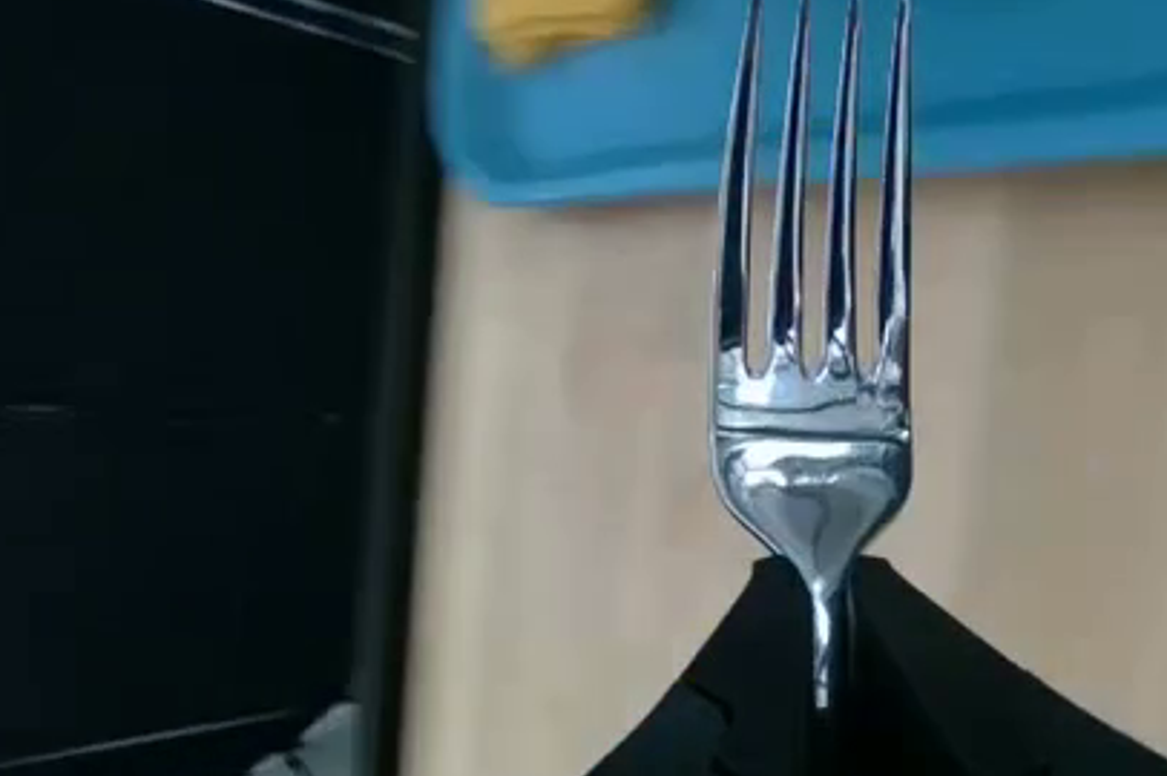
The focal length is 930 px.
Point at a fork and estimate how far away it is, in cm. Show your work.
Pixel: (812, 421)
Endpoints: (714, 464), (909, 464)
Size in the image = 909 − 714 = 195 px
True size ≈ 2.3 cm
Depth = focal length × true size / size in the image = 930 × 2.3 / 195 = 11.0 cm
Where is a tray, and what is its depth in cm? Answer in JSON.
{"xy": [1142, 27], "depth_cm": 20.8}
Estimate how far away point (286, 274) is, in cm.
194.7
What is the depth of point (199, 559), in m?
2.088
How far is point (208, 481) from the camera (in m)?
2.016
